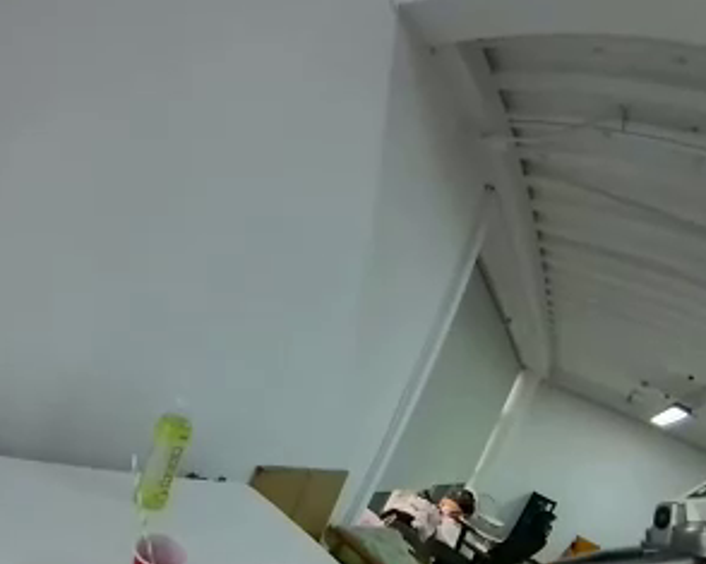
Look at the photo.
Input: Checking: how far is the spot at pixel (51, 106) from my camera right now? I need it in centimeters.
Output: about 52 centimeters
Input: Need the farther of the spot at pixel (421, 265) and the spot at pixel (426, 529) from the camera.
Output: the spot at pixel (426, 529)
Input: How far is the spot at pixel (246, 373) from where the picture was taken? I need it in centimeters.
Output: about 95 centimeters
